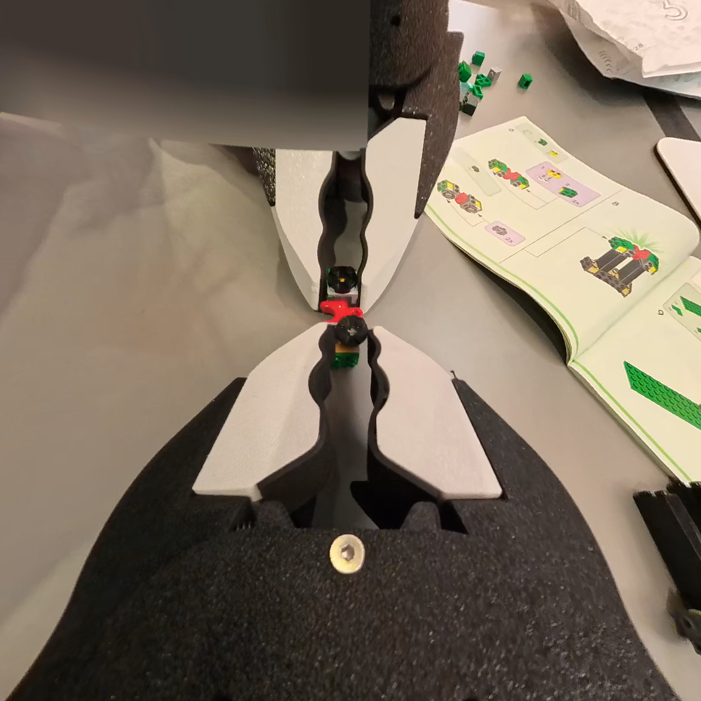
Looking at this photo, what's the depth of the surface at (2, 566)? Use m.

0.110 meters.

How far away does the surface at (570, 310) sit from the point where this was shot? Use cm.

The depth is 17.9 centimeters.

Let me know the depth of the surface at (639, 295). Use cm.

It's roughly 20.3 centimeters from the lens.

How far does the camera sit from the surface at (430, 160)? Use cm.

The camera is 13.6 centimeters from the surface at (430, 160).

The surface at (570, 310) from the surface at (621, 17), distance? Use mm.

Just about 374 millimeters.

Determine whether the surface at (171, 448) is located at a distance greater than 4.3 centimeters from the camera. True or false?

true

